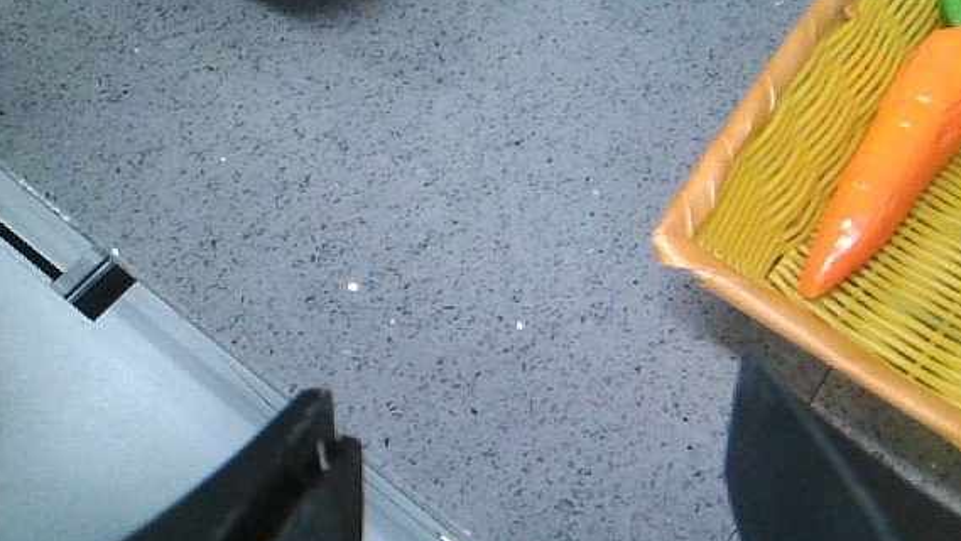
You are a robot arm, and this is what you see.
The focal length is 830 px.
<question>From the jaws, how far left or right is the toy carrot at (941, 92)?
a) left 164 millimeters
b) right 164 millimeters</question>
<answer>b) right 164 millimeters</answer>
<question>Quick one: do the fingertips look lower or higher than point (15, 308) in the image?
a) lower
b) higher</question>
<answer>a) lower</answer>
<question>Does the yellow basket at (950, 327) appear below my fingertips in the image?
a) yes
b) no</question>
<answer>b) no</answer>
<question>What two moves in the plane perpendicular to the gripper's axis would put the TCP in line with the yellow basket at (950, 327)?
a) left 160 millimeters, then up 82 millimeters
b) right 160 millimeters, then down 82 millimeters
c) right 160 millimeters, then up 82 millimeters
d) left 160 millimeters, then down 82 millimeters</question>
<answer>b) right 160 millimeters, then down 82 millimeters</answer>
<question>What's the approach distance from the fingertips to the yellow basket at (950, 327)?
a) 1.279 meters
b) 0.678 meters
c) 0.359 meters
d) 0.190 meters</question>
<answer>d) 0.190 meters</answer>
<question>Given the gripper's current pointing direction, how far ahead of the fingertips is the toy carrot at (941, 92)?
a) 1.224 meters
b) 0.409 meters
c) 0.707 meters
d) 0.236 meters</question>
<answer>d) 0.236 meters</answer>
